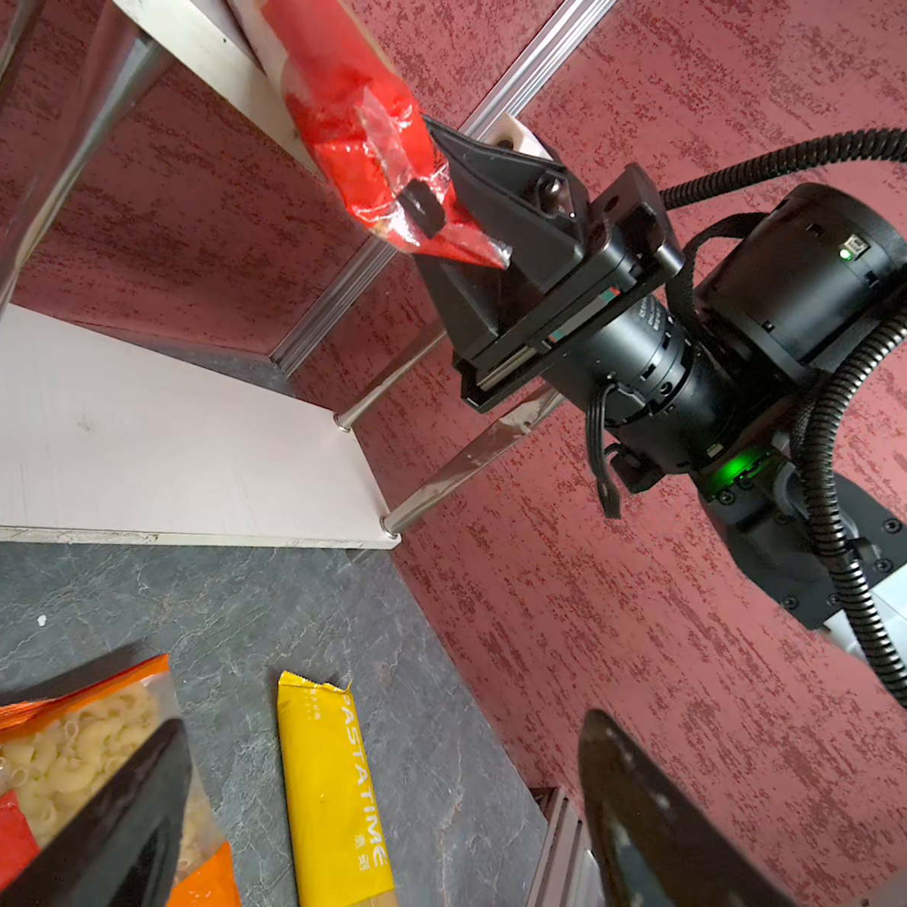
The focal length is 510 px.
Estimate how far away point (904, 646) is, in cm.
21.0
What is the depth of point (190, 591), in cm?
45.9
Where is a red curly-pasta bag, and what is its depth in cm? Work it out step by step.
Pixel: (352, 105)
Opposite edges: (318, 165), (417, 103)
Apparent size = √((417 − 318)² + (165 − 103)²) = 117 px
Real size ≈ 3.5 cm
Distance = focal length × real size / apparent size = 510 × 3.5 / 117 = 15.3 cm
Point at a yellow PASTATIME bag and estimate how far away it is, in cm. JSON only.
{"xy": [342, 858], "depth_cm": 38.6}
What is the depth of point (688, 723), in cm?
62.2
